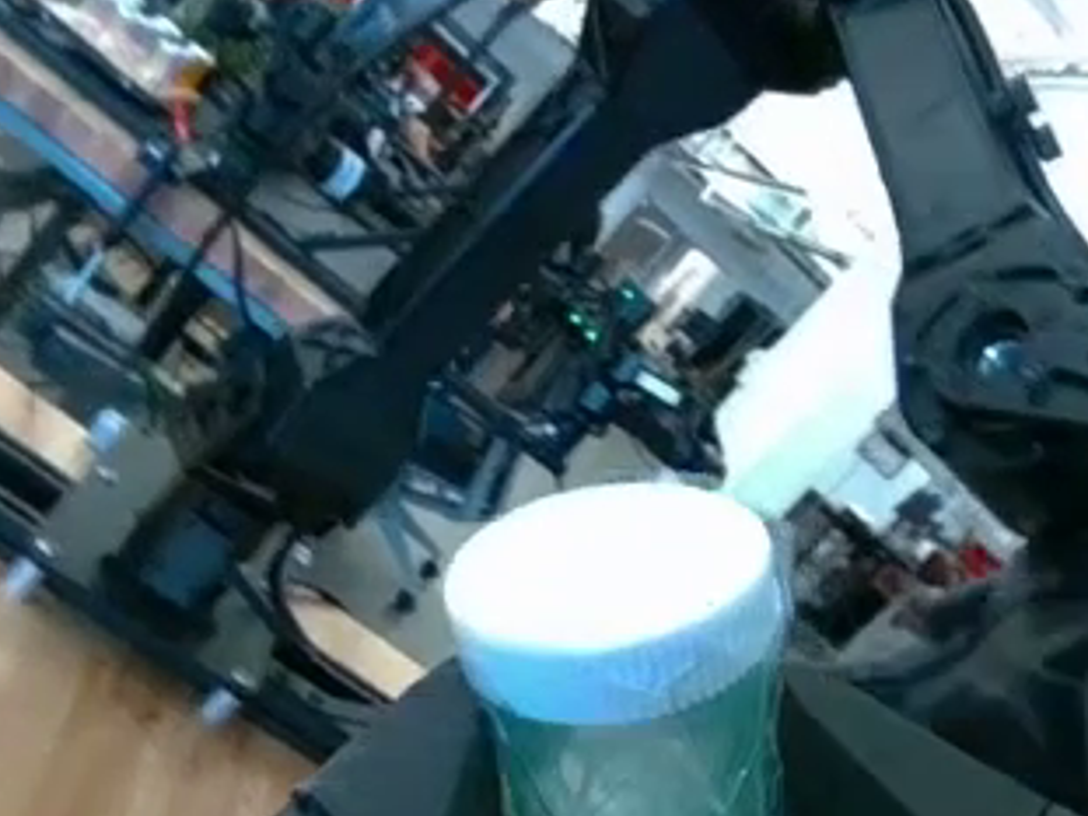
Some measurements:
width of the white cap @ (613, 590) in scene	0.027 m.
